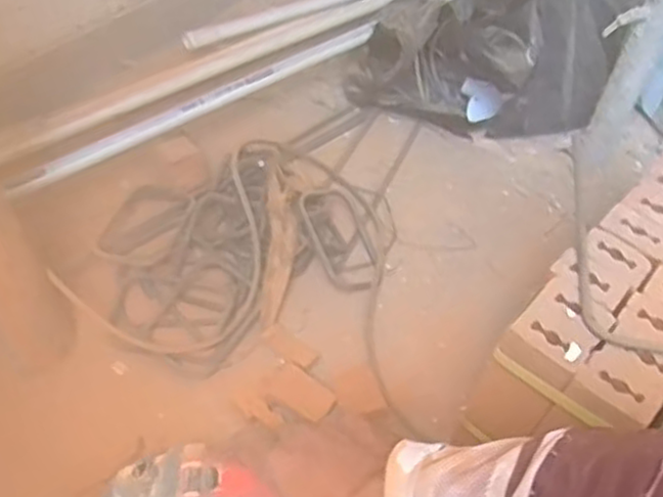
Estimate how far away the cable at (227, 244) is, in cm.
85.9
